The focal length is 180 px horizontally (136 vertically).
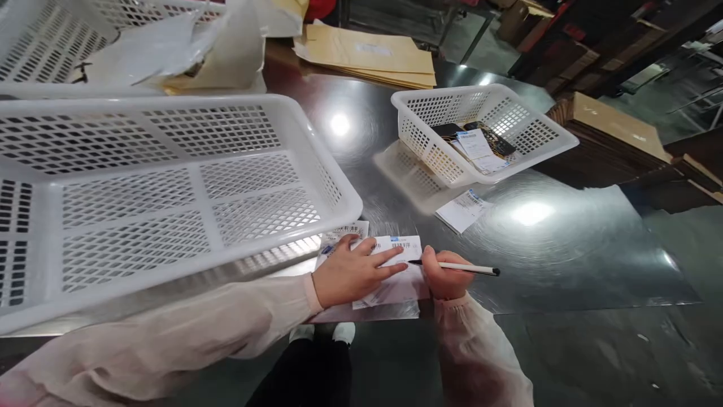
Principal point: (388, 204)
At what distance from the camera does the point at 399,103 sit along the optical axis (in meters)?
0.358

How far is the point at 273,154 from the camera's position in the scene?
0.357m

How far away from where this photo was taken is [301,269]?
0.919 ft

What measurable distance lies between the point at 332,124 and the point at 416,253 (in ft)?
12.693

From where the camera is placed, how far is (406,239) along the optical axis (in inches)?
13.03

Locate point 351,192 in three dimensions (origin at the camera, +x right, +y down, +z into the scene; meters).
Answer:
(-0.047, -0.021, 0.231)

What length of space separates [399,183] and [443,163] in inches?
7.15

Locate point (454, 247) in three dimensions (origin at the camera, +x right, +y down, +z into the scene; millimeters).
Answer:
(299, 255, 816)

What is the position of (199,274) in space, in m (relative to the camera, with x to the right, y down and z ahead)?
(-0.262, 0.128, 0.249)

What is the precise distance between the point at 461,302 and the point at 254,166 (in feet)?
1.504

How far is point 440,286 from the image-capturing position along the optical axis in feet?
0.828

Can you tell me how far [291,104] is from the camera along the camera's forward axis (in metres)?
0.283

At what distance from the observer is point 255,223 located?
292 mm

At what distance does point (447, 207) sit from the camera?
0.387 meters

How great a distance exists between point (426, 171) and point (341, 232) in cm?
27.5

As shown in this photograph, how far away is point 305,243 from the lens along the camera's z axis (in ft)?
0.974
